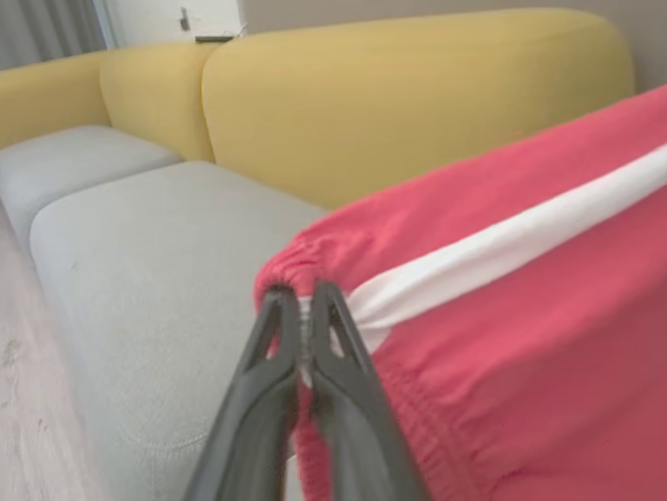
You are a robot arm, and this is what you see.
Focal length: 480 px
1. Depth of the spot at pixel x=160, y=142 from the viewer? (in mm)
1861 mm
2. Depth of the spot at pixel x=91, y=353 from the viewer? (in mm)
676 mm
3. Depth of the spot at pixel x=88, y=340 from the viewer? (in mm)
700 mm
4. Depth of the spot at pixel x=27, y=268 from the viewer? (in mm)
1730 mm
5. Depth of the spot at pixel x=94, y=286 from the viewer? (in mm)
813 mm
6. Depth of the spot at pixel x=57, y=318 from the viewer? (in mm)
850 mm
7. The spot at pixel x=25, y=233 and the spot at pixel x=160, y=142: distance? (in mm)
631 mm
